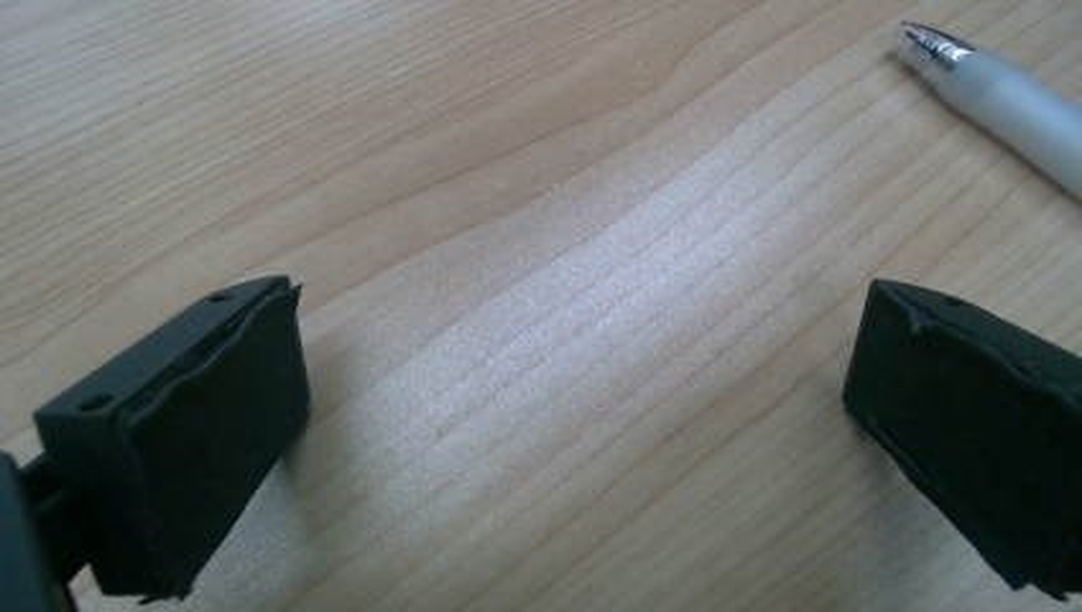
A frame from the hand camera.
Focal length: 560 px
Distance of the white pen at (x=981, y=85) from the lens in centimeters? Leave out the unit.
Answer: 11.6
